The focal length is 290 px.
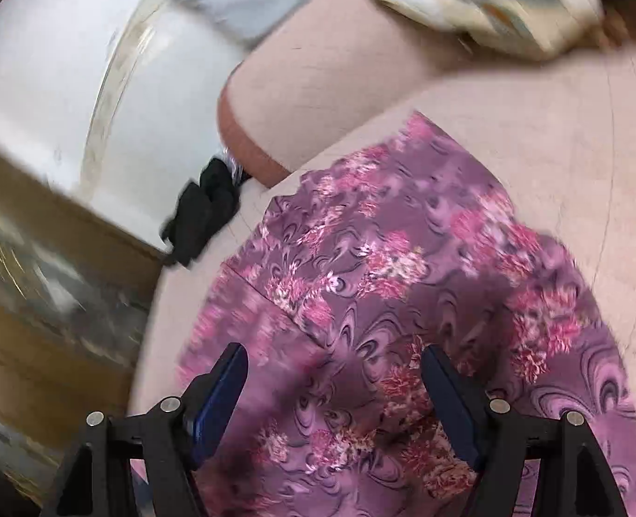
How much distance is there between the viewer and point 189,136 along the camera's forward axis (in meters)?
0.755

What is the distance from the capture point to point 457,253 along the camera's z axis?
0.158 m

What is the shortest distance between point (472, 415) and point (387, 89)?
41.4 centimetres

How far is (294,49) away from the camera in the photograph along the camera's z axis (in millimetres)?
350

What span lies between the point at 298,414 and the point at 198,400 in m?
0.160

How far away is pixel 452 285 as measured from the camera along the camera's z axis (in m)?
0.156

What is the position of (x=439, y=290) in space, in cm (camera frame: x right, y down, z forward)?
(7.5, 1.9, 16.2)

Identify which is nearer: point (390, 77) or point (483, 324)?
point (483, 324)

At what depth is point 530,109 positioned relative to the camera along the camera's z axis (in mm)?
172

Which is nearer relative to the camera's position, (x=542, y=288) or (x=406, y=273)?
(x=542, y=288)

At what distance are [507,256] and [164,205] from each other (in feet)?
3.808

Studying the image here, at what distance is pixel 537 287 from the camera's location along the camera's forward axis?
0.113 metres

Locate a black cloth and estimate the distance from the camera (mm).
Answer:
(204, 214), 551 mm

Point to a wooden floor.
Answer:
[36, 298]

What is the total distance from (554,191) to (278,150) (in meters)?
0.430

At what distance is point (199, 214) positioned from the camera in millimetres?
557

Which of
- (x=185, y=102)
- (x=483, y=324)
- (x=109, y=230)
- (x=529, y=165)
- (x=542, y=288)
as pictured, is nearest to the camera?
(x=542, y=288)

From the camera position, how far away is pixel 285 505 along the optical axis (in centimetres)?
16.7

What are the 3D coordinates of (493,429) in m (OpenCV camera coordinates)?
(0.048, 0.048, 0.057)
